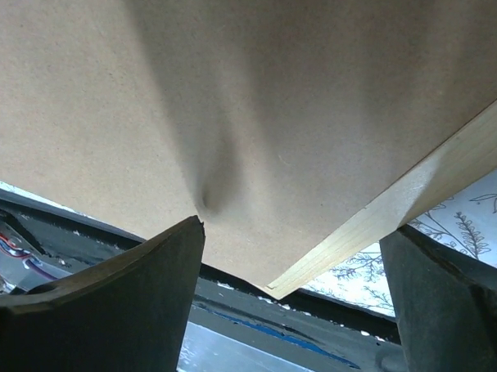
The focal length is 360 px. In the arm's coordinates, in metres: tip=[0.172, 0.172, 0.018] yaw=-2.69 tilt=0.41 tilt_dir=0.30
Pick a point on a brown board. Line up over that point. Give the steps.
Brown board: pixel (244, 100)
Going straight down, the gripper lands at: (291, 220)
Gap right in the image ≈ -0.015 m
Gap up in the image ≈ 0.056 m
Image right, in the arm's axes = (cos(yaw), sin(yaw)) = (cos(-2.69), sin(-2.69)) = (-0.900, -0.436)
Image up, in the arm's axes = (-sin(yaw), cos(yaw)) = (0.436, -0.900)
Move = gap right · image right + gap up · image up = -0.015 · (-0.900, -0.436) + 0.056 · (0.436, -0.900) = (0.038, -0.044) m
Target = tip + move = (0.172, 0.172) + (0.038, -0.044) = (0.210, 0.128) m
Distance to move = √(0.038² + (-0.044)²) = 0.058 m
Already lined up (within 0.02 m)? 0.058 ≥ 0.02, so no
